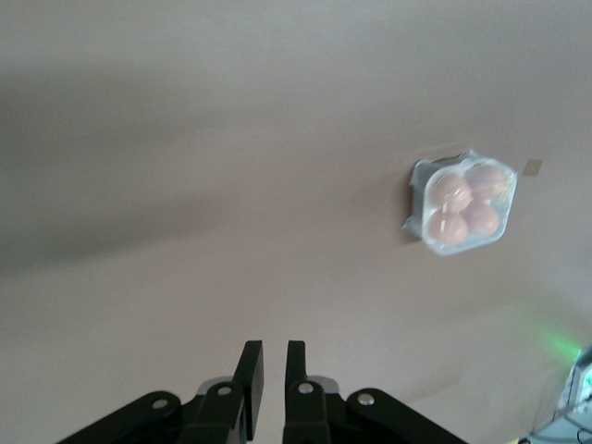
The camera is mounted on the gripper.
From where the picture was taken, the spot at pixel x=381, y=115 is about 37.5 centimeters away.
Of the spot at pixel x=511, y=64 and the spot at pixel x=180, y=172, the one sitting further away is the spot at pixel x=511, y=64.
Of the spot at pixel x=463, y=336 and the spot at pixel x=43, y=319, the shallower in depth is the spot at pixel x=43, y=319.
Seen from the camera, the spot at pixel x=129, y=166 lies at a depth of 31.4 centimeters.
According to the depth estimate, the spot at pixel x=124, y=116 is 29.6 centimeters from the camera.
